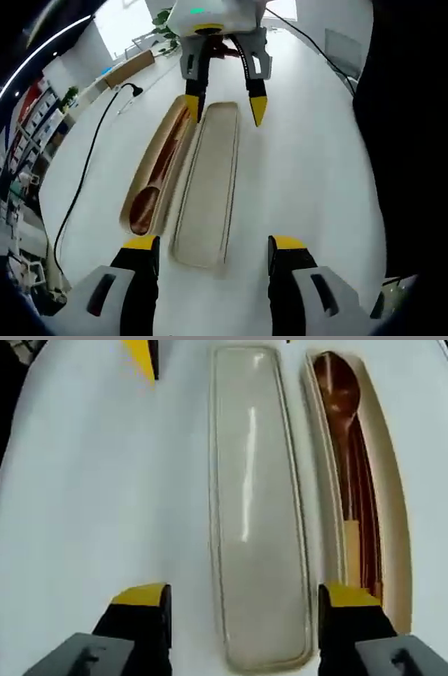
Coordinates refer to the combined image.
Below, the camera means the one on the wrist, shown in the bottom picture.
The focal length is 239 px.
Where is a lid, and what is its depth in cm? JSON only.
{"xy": [255, 510], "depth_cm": 14.0}
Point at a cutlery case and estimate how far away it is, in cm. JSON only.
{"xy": [398, 544], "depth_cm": 12.3}
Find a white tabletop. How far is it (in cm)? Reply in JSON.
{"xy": [90, 499], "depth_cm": 13.8}
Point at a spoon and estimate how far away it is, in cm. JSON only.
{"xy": [346, 444], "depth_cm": 14.7}
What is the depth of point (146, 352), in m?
0.137
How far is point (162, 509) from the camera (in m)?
0.139
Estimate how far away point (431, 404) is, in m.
0.182
